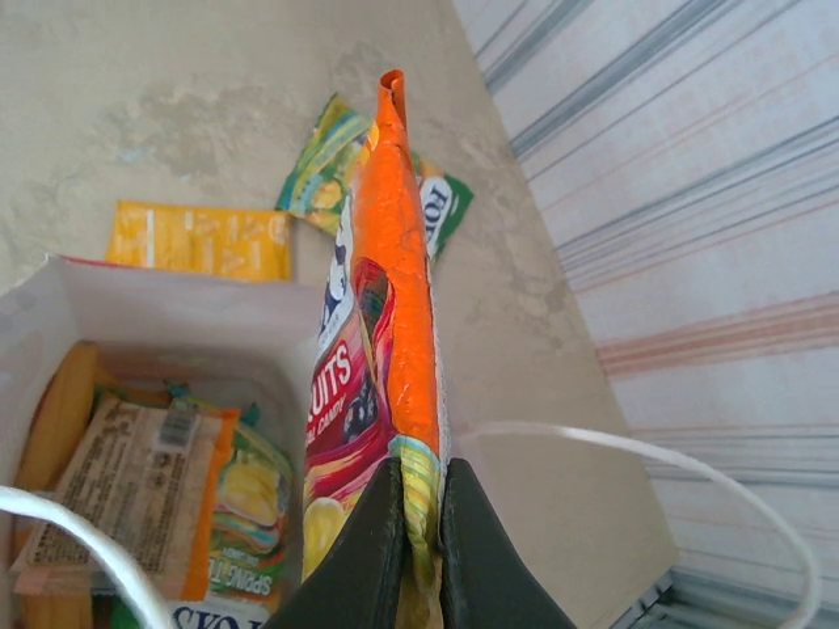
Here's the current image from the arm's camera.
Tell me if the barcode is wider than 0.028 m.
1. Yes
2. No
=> 2. No
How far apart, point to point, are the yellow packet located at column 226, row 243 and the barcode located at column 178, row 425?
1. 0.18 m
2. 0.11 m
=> 1. 0.18 m
